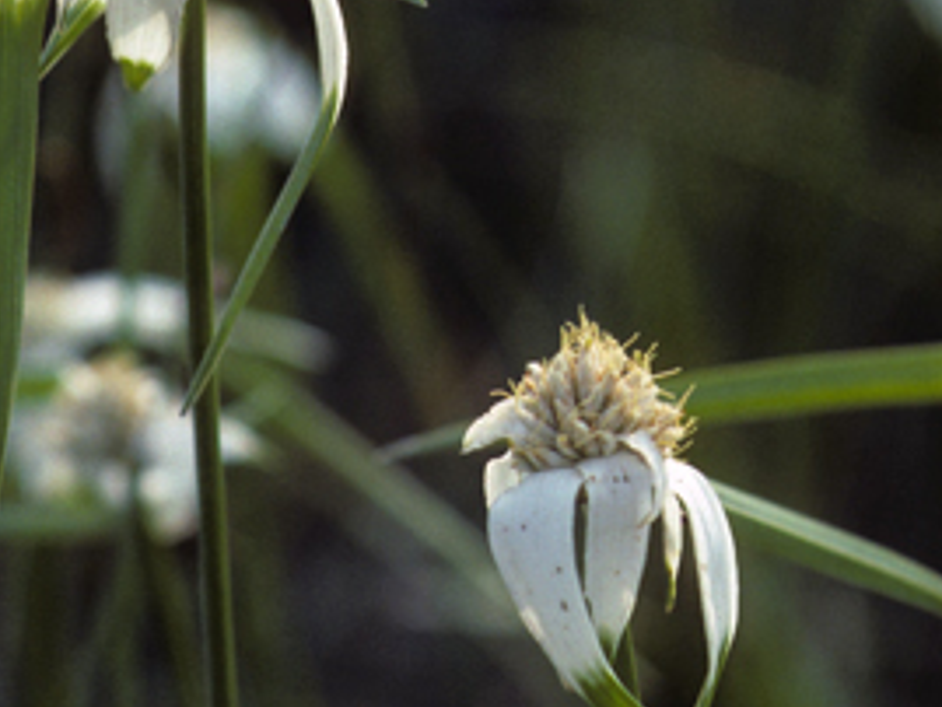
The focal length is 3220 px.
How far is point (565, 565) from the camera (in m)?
0.24
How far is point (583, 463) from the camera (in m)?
0.25
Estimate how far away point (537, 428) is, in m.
0.25
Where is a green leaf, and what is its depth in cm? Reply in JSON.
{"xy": [295, 180], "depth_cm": 22.9}
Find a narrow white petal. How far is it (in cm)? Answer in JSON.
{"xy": [548, 572], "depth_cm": 23.8}
